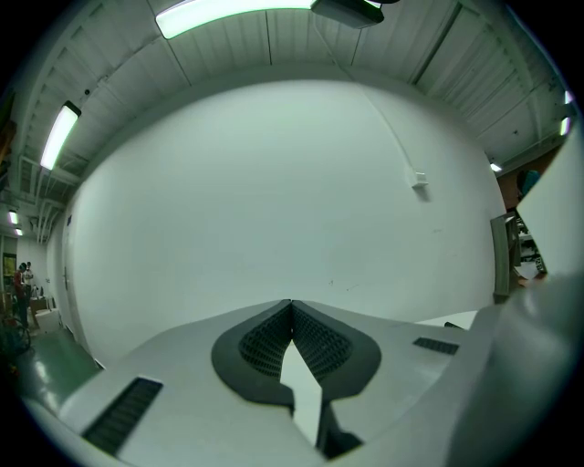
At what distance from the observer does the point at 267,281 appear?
0.451 meters

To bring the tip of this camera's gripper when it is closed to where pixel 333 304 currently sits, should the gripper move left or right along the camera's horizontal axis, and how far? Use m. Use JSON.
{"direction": "right", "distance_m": 0.137}

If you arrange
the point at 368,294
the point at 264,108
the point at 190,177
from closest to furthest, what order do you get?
the point at 368,294 → the point at 190,177 → the point at 264,108

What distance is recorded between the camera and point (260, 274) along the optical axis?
1.494ft

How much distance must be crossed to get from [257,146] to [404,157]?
0.736 metres

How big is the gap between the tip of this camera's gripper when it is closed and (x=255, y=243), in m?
0.387

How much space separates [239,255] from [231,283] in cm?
10.3

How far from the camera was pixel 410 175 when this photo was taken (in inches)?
20.29

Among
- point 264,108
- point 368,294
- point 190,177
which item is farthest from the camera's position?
point 264,108

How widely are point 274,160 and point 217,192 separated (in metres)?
0.264

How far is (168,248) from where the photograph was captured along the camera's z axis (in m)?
0.470

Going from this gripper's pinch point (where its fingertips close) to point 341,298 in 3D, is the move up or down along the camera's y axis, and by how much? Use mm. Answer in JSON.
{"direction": "down", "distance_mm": 177}

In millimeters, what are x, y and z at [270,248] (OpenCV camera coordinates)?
(-73, 54, 469)

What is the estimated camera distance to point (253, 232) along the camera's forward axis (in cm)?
47.8

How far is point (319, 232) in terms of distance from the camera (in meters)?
0.478

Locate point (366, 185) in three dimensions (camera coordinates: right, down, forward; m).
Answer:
(0.307, -0.196, 0.510)

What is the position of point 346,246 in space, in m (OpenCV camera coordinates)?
(0.194, 0.049, 0.470)

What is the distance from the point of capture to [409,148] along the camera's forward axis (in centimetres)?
55.6

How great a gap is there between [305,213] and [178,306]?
0.637 meters

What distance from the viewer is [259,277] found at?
45.3 cm

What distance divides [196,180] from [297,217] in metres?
0.477

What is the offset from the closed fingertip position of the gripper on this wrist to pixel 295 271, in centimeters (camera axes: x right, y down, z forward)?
(0.4, 7.7, 34.7)

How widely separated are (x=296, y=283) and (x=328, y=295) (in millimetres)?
120

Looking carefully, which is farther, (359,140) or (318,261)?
(359,140)

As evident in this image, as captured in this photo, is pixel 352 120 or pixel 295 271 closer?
pixel 295 271

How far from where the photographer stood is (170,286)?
17.47 inches

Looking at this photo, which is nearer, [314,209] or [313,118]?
[314,209]
